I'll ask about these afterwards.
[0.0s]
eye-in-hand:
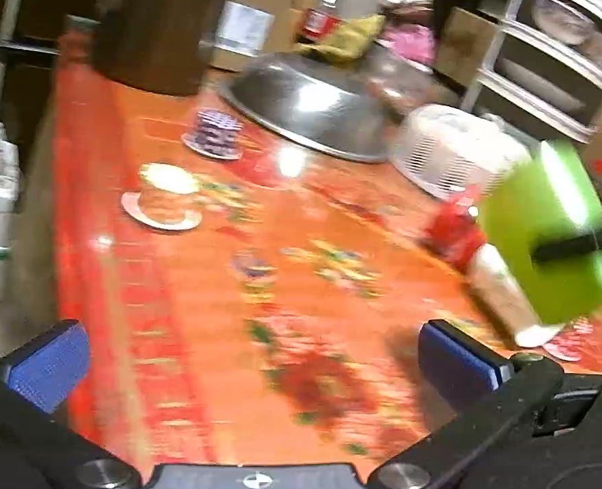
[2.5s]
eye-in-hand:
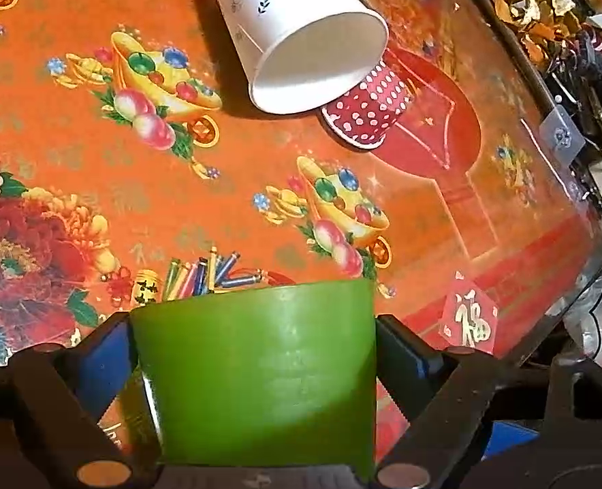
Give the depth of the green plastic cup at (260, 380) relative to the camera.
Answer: 11.7 cm
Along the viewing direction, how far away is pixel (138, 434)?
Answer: 16.0 cm
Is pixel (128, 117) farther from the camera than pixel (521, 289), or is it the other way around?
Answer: Pixel (521, 289)
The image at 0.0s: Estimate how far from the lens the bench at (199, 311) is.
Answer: 29.0 cm
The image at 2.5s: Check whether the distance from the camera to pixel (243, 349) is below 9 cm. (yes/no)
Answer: No
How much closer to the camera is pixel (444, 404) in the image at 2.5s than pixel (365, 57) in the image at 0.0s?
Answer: 76.2 cm
